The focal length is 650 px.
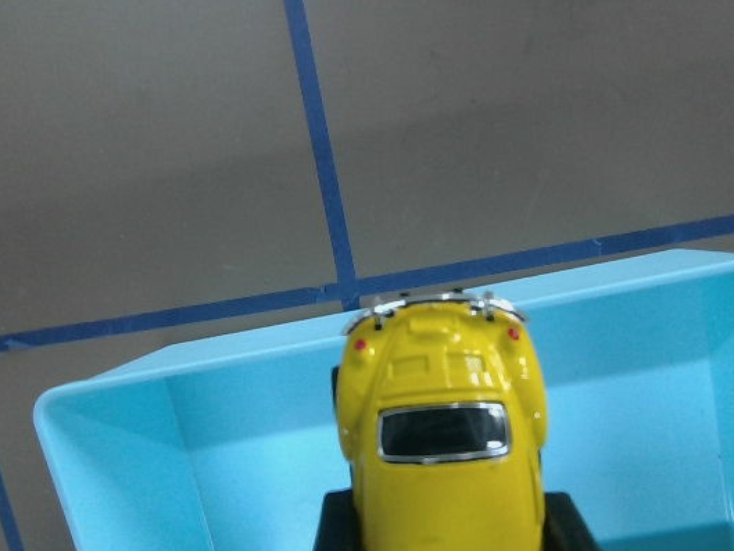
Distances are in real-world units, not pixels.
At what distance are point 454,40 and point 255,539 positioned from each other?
0.991 ft

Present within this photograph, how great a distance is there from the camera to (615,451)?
0.349 m

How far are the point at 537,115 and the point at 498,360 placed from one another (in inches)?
8.87

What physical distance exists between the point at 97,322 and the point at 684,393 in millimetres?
331

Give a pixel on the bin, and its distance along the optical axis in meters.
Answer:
(704, 424), 0.341 meters

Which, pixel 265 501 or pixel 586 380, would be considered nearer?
pixel 586 380

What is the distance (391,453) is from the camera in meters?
0.132

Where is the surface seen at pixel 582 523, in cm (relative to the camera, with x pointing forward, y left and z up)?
(13.4, -4.6, -5.3)

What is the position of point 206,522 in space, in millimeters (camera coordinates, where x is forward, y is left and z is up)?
(384, 96, -147)

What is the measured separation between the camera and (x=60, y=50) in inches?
14.09

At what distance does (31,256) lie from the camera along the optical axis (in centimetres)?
37.8

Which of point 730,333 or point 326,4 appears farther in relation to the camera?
point 326,4

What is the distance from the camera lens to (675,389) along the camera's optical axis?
34.0 centimetres

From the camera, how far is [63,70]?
0.359 metres

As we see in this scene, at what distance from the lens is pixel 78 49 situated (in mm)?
356

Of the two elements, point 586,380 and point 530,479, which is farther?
point 586,380

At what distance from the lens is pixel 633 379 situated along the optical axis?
342 millimetres

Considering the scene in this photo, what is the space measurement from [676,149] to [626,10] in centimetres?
7.3
